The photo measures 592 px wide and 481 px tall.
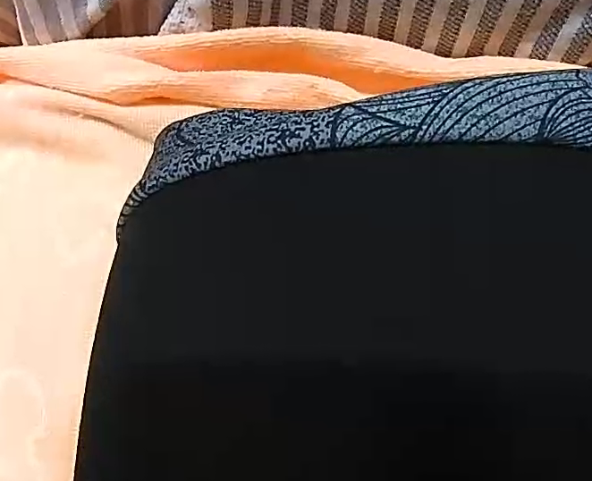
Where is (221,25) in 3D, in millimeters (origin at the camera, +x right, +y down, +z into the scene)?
(-34, -94, 221)

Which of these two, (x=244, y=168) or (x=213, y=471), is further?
(x=244, y=168)

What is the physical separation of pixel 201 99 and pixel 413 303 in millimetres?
146

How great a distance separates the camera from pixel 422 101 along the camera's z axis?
15.1 centimetres

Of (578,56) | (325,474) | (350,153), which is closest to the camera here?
(325,474)

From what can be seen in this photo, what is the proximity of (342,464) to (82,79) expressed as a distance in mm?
195

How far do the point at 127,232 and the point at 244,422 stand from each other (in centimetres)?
7.6

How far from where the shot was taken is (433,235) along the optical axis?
130 mm

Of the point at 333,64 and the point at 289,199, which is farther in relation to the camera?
the point at 333,64

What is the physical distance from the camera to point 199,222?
148mm

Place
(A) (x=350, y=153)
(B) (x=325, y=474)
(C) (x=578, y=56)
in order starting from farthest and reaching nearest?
(C) (x=578, y=56) > (A) (x=350, y=153) > (B) (x=325, y=474)

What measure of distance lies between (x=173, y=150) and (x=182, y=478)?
0.101 metres

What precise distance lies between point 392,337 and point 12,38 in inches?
9.14

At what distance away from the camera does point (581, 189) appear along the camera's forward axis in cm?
13.0

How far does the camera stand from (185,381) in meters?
0.125

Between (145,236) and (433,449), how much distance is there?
0.324ft

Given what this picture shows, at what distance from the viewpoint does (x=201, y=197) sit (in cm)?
15.3

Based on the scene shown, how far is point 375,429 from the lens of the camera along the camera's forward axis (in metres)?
0.110

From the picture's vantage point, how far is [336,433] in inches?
4.37

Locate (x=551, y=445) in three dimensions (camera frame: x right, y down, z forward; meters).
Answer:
(0.054, 0.042, 0.100)

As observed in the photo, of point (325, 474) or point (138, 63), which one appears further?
point (138, 63)

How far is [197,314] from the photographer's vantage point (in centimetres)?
13.3

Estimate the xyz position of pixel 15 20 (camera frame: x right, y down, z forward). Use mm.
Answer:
(-133, -110, 217)
